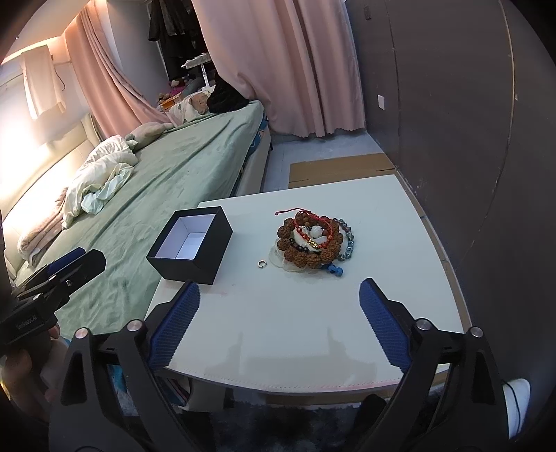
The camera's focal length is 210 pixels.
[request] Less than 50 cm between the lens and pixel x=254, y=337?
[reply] Yes.
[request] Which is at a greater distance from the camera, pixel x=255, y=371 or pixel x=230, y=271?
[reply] Pixel x=230, y=271 lies farther out.
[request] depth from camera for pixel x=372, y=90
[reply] 118.3 cm, roughly.
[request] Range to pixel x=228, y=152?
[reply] Depth: 76.6 cm.
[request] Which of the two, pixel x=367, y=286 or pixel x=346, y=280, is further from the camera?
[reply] That's pixel x=346, y=280.
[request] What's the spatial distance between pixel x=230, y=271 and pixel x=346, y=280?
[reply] approx 17.0 cm
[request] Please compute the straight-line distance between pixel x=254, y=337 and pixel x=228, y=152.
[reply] Somewhere around 69.1 cm.
